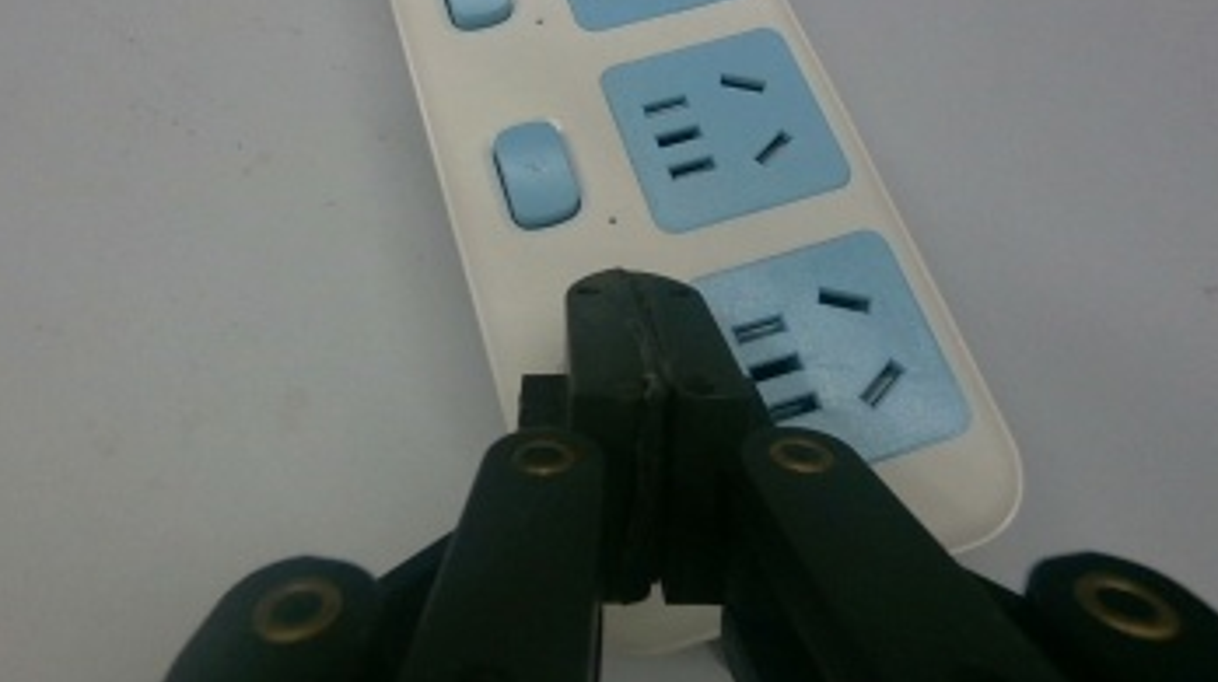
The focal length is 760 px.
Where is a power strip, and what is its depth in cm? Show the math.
Position in the image: (649, 148)
Endpoints: (478, 304), (847, 120)
Size in the image = sqrt((847 - 478)^2 + (304 - 120)^2) = 412 px
Physical size ≈ 7.0 cm
Depth = focal length * physical size / size in the image = 760 * 7.0 / 412 = 12.9 cm
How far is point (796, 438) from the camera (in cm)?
7.4
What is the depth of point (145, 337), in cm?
14.9
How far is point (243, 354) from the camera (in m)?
0.147
